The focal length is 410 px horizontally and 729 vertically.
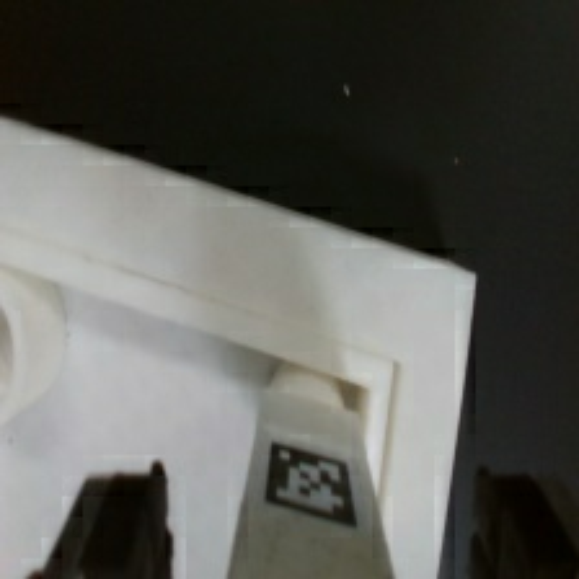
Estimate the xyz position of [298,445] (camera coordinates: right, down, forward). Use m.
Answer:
(0.001, 0.024, 0.110)

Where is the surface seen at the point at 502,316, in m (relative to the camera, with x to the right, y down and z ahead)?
(0.082, 0.007, 0.160)

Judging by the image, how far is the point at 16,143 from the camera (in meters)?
0.14

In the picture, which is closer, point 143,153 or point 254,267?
point 254,267

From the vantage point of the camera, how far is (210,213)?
0.443 feet

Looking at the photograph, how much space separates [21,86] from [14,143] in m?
0.04

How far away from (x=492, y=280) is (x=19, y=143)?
0.17 meters

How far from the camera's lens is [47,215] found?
13.8cm

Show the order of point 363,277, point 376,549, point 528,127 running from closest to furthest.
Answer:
point 376,549, point 363,277, point 528,127

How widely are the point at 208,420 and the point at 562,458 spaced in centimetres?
14.2

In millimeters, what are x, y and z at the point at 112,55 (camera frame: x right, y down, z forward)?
(-71, -50, 160)

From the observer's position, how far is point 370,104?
0.516 ft

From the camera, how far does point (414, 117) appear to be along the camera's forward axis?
0.515ft

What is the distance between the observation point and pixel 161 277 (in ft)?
0.45

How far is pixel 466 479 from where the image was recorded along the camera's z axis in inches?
6.51

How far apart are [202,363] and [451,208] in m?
0.10

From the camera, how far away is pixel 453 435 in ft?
0.45

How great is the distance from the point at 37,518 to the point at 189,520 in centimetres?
6.5

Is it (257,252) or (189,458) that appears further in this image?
(189,458)

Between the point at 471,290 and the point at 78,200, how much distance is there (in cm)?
13.1

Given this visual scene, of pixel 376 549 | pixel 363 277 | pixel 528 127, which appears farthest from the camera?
pixel 528 127

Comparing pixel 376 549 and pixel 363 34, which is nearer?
pixel 376 549

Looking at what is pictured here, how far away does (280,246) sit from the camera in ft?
0.44
